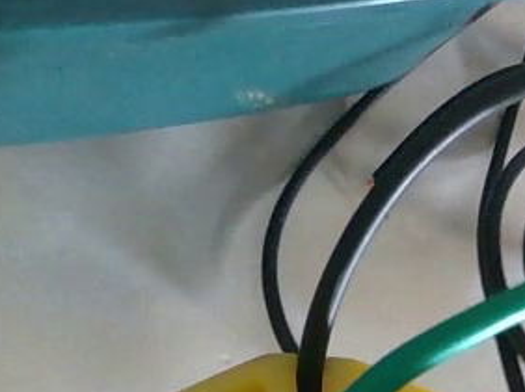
* **depth at the point at (12, 34):** 0.082 m
* **viewer distance to the point at (138, 108):** 0.126 m
* **the point at (71, 344) depth:** 0.135 m
* **the point at (12, 34)–the point at (267, 95) distance:** 0.062 m
* **the point at (138, 156) range from camera:** 0.150 m
